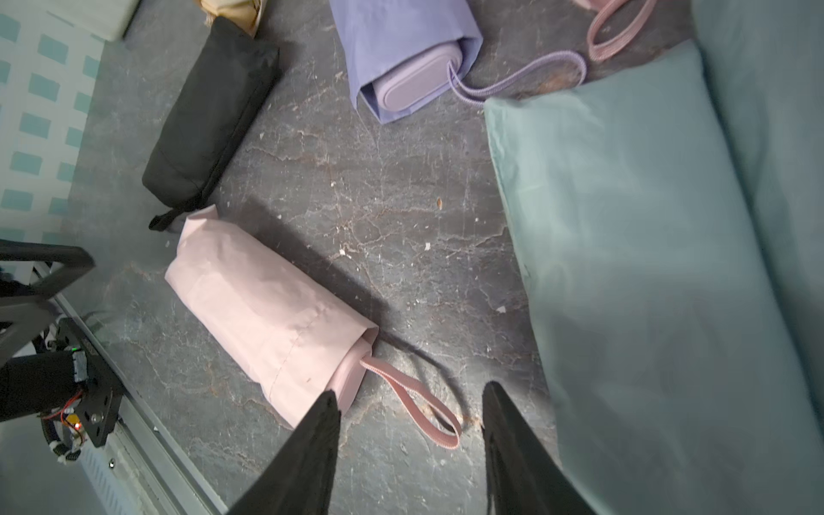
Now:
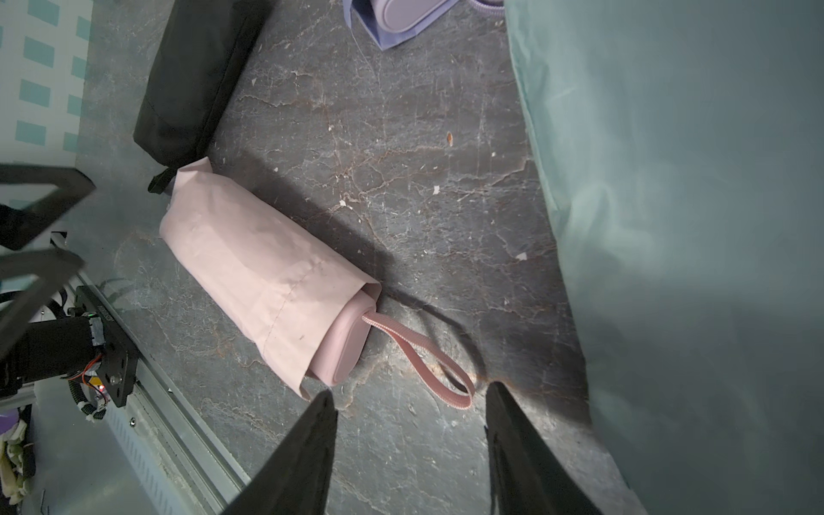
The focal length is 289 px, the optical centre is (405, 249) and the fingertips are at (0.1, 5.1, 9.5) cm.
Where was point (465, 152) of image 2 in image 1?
[452, 215]
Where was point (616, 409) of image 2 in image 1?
[578, 449]
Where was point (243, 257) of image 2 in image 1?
[252, 304]
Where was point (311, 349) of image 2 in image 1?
[315, 391]
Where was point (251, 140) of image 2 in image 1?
[256, 188]
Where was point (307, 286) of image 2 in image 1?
[313, 332]
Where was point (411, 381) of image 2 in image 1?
[403, 421]
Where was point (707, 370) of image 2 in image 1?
[644, 417]
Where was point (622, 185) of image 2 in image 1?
[576, 265]
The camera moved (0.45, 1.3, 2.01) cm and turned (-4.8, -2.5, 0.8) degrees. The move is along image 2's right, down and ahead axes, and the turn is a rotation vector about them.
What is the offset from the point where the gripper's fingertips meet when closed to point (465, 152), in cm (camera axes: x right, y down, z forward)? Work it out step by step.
Same point in image 1: (452, 215)
Lens distortion: small, but non-square pixels can throw off triangulation
Depth ≈ 14.7 cm
Right of the camera ≈ 3.0 cm
Down from the camera ≈ -4.6 cm
Offset = (right, down, depth) - fingertips = (3.0, -4.6, 14.7) - (0.1, 5.1, 9.5) = (2.9, -9.7, 5.2) cm
Between the fingers? no
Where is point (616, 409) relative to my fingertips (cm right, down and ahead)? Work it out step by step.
Same point in image 1: (578, 449)
Lens distortion: small
Corrected for the turn = (578, 449) rotated by (4.8, 2.5, -0.8) degrees = (588, 417)
Parallax in x = 588 - 616 = -28 px
Pixels from centre = 588 - 405 = 183 px
Depth = (focal length * move right - pixels from centre * move ahead) / parallax = (289 * 0.45 - 183 * 2.01) / (-28) = (130.05 - 367.83) / (-28) = -237.78 / (-28) = 8.5 cm
Right of the camera ≈ 6.2 cm
Down from the camera ≈ 4.4 cm
Offset = (right, down, depth) - fingertips = (6.2, 4.4, 8.5) - (0.1, 5.1, 9.5) = (6.1, -0.7, -1.0) cm
Between the fingers? no
